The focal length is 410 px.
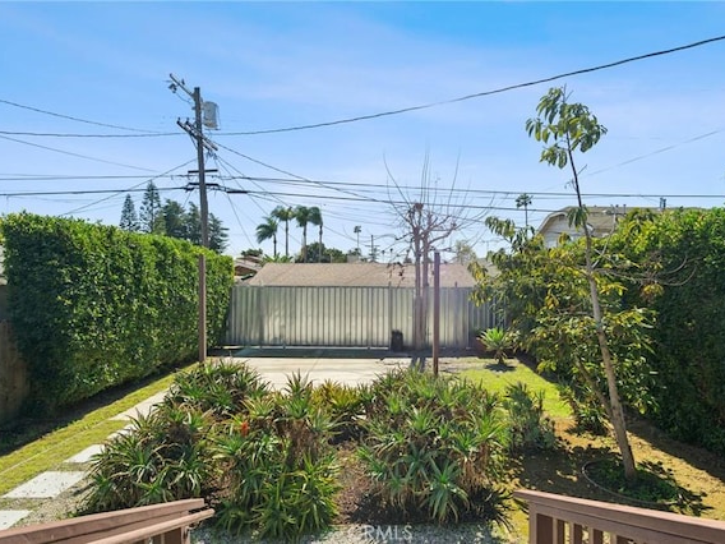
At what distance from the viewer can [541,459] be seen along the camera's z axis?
4.44m

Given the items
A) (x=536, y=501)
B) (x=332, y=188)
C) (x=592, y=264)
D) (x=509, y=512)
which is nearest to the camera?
(x=536, y=501)

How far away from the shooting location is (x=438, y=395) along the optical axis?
3.97 meters

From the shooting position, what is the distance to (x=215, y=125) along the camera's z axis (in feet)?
46.0

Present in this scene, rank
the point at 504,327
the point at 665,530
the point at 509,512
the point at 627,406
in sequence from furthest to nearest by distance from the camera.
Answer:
the point at 504,327 → the point at 627,406 → the point at 509,512 → the point at 665,530

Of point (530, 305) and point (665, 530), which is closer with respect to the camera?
point (665, 530)

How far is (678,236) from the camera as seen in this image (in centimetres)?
462

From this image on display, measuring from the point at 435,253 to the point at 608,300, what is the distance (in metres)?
2.60

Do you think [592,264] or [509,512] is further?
[592,264]

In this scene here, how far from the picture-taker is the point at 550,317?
13.6ft

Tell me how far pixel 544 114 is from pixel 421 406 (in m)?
2.94

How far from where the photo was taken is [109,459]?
3.55 metres

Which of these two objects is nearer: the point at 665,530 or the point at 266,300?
the point at 665,530

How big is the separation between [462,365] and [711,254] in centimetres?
610

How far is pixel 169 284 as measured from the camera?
8577mm

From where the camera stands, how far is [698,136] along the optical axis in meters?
11.9

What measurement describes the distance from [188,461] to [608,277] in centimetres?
450

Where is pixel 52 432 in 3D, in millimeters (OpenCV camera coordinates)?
(-3966, 2056, 5432)

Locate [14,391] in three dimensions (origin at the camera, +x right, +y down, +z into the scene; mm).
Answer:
(-4595, 1579, 5614)

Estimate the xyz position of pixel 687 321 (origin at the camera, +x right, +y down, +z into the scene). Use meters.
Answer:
(3.56, 0.54, 4.43)

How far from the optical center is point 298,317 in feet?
40.3

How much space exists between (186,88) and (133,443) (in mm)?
12969

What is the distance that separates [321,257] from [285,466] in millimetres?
39399
